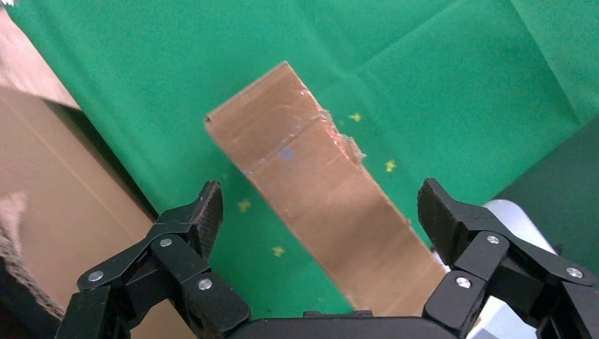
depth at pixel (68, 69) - 301 mm
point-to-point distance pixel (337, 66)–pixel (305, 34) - 49 mm
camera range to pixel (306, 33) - 334 mm
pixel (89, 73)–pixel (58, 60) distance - 29 mm
